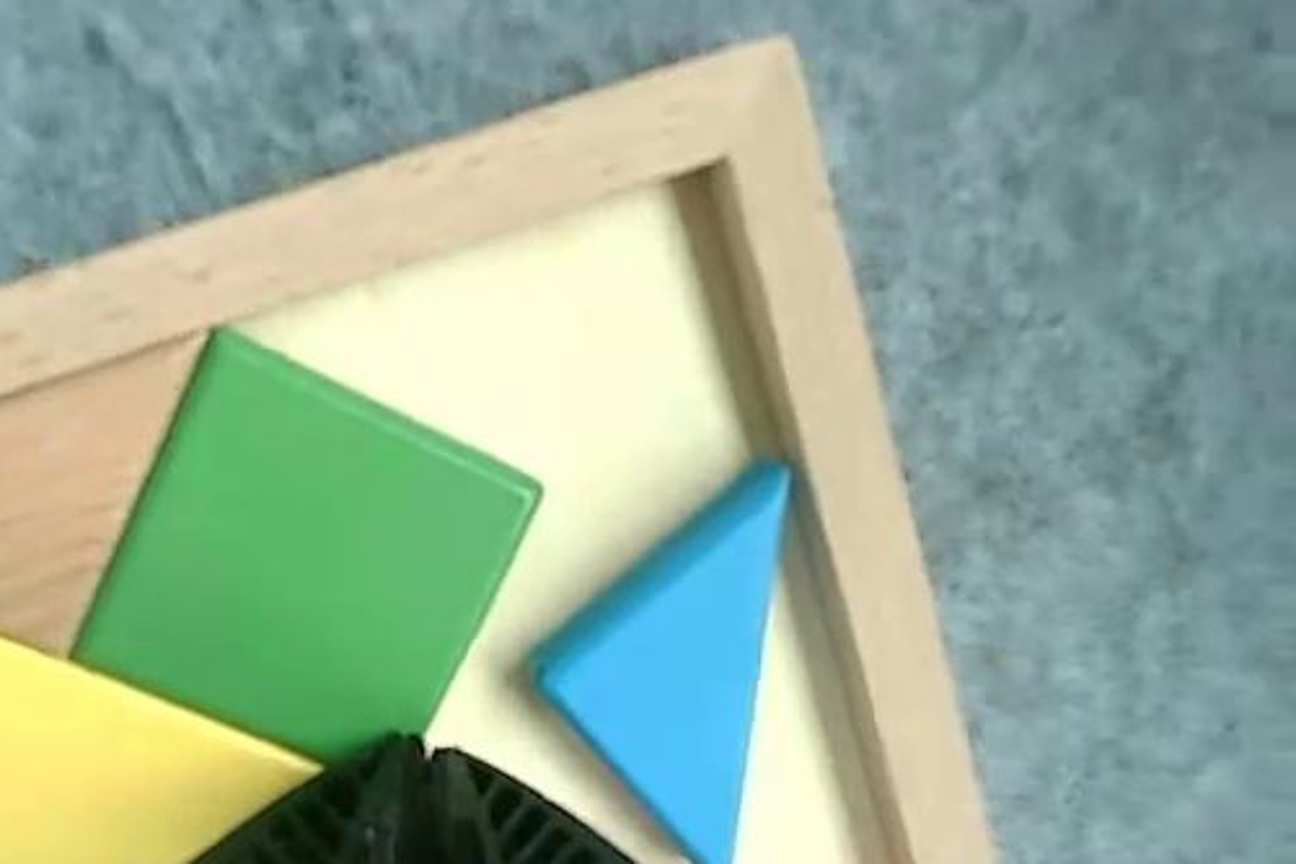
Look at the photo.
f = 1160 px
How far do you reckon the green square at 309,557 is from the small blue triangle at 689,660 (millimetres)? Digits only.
40
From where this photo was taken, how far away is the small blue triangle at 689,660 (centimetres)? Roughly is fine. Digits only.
12
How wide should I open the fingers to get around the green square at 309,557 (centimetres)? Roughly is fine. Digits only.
3
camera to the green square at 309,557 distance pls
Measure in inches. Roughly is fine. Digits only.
4
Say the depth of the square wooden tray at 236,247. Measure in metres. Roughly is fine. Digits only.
0.11
